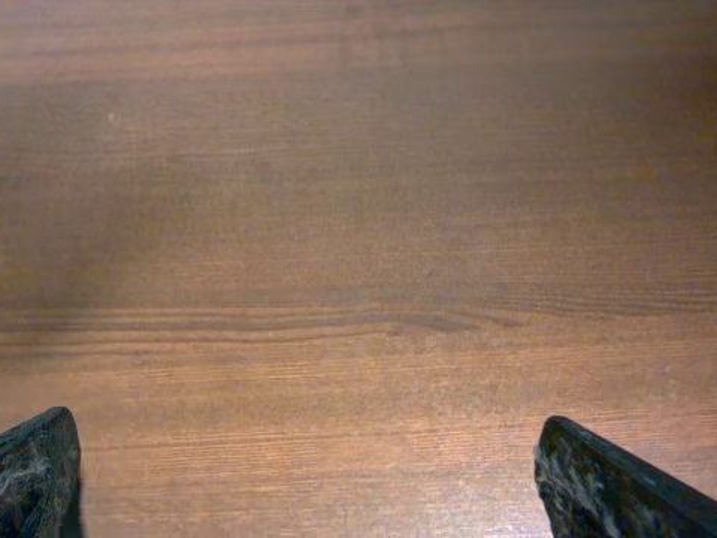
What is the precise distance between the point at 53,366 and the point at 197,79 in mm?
294

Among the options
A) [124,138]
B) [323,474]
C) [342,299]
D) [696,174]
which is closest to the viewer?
[323,474]

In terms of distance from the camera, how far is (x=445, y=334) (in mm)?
391

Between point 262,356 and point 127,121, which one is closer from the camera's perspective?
point 262,356

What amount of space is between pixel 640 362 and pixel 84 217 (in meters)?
0.47

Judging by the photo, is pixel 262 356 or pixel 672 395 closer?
pixel 262 356

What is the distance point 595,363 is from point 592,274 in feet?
0.25

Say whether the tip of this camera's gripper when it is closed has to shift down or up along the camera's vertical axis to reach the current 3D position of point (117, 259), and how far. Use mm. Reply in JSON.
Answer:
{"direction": "up", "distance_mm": 42}

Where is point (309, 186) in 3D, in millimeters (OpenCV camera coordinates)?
(-44, -74, 429)

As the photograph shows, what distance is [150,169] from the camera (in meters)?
0.42

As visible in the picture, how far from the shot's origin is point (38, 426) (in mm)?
79

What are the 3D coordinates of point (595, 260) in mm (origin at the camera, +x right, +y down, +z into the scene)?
(200, -7, 431)

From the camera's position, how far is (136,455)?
1.079 ft

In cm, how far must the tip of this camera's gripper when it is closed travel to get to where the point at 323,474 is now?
27.0

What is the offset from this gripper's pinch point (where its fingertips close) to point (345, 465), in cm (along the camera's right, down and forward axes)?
(0.0, 10.5, 25.0)

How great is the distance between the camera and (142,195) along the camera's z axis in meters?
0.41

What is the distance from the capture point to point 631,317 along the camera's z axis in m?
0.41

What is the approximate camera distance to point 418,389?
0.37 meters

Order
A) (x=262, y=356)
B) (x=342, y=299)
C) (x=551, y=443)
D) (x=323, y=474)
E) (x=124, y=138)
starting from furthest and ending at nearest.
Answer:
(x=124, y=138) > (x=342, y=299) > (x=262, y=356) > (x=323, y=474) > (x=551, y=443)

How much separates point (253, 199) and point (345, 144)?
0.10 m

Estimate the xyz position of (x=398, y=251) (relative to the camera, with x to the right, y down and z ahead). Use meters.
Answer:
(0.032, -0.015, 0.414)

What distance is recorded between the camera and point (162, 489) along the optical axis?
12.71 inches

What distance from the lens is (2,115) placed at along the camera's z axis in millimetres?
423

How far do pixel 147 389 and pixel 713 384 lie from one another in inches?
17.06

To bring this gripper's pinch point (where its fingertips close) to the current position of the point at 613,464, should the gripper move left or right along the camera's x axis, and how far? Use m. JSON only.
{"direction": "right", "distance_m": 0.048}

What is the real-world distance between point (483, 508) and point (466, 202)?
24.5cm
